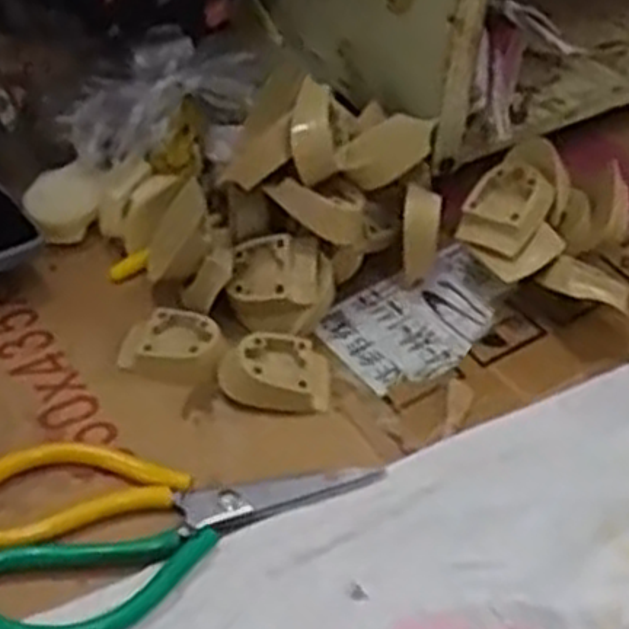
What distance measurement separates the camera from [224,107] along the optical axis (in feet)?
2.129

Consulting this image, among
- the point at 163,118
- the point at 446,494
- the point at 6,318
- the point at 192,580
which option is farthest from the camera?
the point at 163,118

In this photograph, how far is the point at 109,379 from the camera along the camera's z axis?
54.7 cm

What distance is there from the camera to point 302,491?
1.635 feet

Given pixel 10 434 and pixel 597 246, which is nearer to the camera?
pixel 10 434

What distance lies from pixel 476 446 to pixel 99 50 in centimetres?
34.6

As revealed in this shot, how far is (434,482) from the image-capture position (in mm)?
514

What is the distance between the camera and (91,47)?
66.9 cm

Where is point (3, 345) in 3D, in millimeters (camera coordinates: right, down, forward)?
(-164, 17, 555)

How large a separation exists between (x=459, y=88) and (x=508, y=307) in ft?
0.408

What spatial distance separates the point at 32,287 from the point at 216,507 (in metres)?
0.189

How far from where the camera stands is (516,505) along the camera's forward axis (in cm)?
50.5

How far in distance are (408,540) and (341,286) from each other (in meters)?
0.160

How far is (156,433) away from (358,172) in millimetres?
173

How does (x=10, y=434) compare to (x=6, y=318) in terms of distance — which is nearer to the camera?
(x=10, y=434)

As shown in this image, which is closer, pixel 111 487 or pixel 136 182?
pixel 111 487

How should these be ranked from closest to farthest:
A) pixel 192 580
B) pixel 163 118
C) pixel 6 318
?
pixel 192 580 → pixel 6 318 → pixel 163 118

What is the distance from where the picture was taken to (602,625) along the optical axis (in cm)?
45.9

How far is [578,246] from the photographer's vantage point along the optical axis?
0.597 m

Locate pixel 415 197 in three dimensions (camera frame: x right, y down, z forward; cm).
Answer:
(5.4, -6.3, 57.8)

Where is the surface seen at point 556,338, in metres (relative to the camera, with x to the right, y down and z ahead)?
(0.133, 0.014, 0.587)

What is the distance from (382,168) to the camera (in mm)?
568

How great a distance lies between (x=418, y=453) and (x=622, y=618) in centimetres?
12.2
